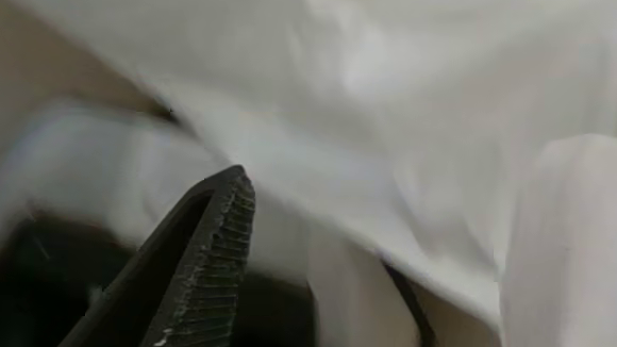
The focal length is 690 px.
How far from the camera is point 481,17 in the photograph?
294 millimetres

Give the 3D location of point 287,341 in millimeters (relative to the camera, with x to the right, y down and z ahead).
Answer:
(-17, 147, 605)

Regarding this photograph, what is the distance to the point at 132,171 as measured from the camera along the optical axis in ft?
2.081

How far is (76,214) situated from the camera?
64.8 centimetres

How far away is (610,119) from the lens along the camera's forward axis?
0.260 metres

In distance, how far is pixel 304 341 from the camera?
602mm

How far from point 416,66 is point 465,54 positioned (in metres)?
0.027

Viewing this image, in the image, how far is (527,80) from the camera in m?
0.292

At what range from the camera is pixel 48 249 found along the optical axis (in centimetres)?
65.1

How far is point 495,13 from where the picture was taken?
288 mm

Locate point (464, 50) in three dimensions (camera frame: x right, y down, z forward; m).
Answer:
(0.070, -0.055, 0.305)

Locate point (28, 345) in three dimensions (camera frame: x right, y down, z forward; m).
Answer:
(-0.257, 0.163, 0.690)

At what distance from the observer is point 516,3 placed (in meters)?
0.281

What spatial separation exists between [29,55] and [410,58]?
0.667m
